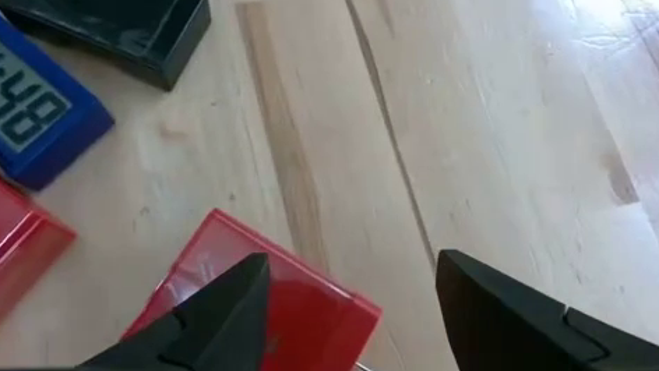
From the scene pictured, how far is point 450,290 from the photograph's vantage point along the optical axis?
3.84 inches

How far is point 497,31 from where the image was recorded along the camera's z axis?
0.618ft

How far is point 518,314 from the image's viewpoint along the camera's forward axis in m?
0.072

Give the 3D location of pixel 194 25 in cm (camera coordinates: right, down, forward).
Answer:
(-4.7, -5.6, 15.9)

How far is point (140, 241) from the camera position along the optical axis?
0.145m

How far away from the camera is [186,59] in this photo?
6.46 inches

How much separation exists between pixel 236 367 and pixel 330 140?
0.100 metres

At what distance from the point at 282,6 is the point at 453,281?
5.14 inches

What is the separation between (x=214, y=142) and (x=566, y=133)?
0.133 meters

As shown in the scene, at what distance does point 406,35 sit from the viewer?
0.182m

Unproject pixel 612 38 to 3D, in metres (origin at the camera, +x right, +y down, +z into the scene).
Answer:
(0.119, -0.062, 0.195)

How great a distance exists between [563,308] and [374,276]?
0.267 ft

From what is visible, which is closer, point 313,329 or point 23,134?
point 313,329

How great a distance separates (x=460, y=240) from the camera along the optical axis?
0.159 meters

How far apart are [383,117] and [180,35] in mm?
76

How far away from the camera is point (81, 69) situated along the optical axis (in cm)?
16.0

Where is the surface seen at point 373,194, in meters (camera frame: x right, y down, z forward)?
(0.015, 0.003, 0.160)

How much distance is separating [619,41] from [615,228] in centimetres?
8.3

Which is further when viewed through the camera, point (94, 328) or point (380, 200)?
point (380, 200)

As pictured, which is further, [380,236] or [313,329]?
[380,236]

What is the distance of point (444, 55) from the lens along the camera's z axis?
182 mm
